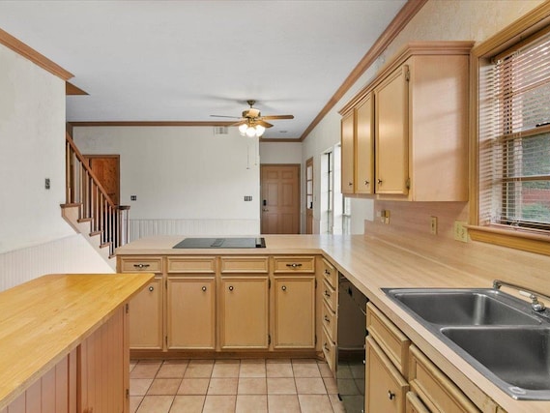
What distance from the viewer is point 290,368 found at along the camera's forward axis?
9.47 feet

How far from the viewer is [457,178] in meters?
1.89

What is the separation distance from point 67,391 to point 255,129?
4.14 m

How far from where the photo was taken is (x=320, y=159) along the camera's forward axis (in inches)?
250

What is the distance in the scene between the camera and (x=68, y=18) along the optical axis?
2.78m

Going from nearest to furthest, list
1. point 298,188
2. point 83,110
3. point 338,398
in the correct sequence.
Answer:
1. point 338,398
2. point 83,110
3. point 298,188

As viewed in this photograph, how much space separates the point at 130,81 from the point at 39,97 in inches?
41.5

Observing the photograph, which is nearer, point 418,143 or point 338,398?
point 418,143

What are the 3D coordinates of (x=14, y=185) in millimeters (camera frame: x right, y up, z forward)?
(-2491, 203, 3304)

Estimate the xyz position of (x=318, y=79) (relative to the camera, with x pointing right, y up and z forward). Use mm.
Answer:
(525, 1537, 4339)

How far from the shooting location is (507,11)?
1656 mm

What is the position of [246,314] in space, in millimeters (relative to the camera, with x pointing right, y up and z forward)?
(-241, -894, 2931)

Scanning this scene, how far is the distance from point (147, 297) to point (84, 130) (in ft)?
17.5

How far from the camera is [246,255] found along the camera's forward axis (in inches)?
114

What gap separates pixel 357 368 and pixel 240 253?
4.21ft

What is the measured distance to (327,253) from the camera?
2671 millimetres

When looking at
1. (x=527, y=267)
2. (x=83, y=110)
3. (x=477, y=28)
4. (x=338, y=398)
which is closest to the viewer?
(x=527, y=267)

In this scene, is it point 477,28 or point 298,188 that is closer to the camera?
point 477,28

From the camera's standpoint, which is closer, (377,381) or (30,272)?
(377,381)

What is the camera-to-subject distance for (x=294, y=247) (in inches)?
117

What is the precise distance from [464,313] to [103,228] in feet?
16.8

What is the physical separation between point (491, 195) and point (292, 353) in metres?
1.98

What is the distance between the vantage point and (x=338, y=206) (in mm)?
5580
